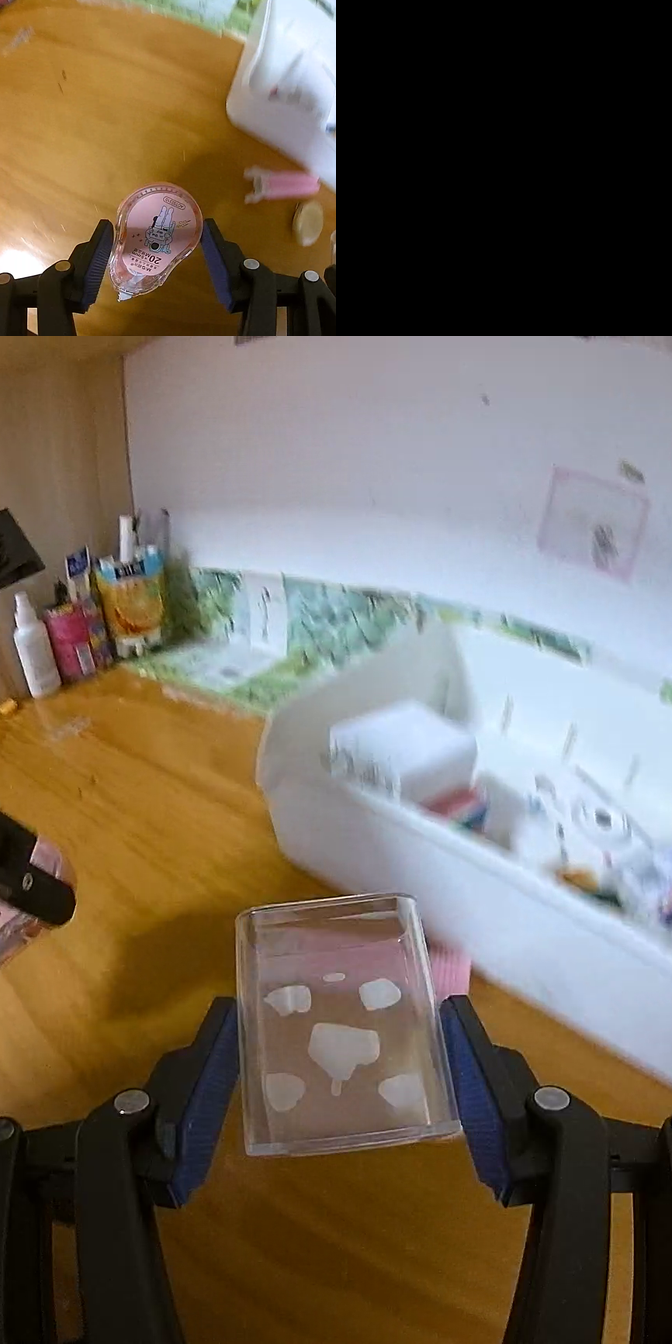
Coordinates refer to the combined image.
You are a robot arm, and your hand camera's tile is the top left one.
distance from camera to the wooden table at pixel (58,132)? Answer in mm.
About 201 millimeters.

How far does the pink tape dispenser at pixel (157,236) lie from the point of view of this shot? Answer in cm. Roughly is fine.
About 11 centimeters.

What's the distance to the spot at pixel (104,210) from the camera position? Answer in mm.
About 198 millimeters.

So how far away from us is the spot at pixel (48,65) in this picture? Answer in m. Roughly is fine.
About 0.21 meters.

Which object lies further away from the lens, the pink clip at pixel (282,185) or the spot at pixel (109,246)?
The pink clip at pixel (282,185).

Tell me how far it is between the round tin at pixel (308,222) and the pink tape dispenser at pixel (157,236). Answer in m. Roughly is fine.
About 0.21 meters.

